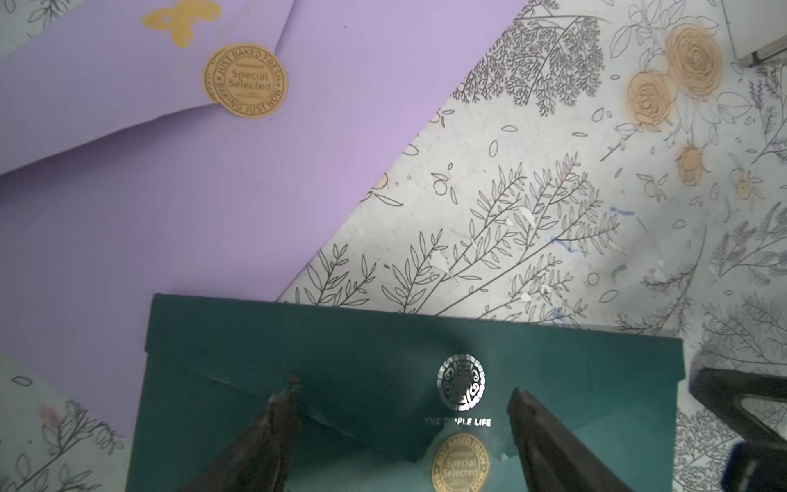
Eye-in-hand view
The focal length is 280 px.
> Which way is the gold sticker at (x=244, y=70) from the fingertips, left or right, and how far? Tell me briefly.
Probably 0.056 m to the left.
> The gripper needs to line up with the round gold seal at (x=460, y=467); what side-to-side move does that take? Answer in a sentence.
That's 0.024 m to the right.
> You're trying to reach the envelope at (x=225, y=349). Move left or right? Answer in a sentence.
Pretty sure it's left.
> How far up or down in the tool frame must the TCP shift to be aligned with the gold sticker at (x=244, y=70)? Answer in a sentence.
Move 0.096 m up.
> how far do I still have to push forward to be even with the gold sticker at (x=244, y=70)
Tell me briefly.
Roughly 0.056 m ahead of the tips.
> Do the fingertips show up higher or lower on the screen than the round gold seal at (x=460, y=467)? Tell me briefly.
In the camera image, the fingertips appear higher than the round gold seal at (x=460, y=467).
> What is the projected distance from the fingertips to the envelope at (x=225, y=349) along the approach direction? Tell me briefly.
Roughly 0.007 m.
